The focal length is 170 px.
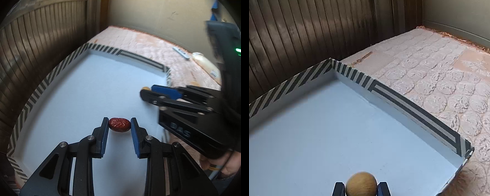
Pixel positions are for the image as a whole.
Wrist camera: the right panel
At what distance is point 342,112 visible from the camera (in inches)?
8.13

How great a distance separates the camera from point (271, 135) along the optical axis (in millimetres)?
190

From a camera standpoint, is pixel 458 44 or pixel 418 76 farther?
pixel 458 44

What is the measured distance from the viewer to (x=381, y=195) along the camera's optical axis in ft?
0.296

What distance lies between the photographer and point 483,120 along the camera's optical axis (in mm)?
186

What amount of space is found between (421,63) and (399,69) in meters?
0.048

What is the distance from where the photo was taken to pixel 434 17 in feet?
1.978

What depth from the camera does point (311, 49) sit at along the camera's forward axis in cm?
40.4

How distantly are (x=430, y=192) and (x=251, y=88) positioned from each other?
0.376m

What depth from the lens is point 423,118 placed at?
6.05 inches

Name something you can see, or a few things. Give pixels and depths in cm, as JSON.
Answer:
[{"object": "box", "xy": [290, 136], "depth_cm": 18.3}, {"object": "pink quilted mat", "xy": [481, 114], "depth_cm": 19.3}, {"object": "round tan fruit", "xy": [361, 189], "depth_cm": 10.2}]

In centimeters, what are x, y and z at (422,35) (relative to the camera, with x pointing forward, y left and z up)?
(43.1, -14.2, 17.7)

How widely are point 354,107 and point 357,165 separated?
0.082 m

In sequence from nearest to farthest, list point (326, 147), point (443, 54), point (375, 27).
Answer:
point (326, 147)
point (443, 54)
point (375, 27)

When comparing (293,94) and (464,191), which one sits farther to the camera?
(293,94)

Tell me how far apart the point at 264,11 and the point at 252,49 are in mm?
85

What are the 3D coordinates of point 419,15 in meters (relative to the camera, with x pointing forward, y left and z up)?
(0.618, -0.198, 0.345)

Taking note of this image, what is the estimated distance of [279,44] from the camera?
33.3cm
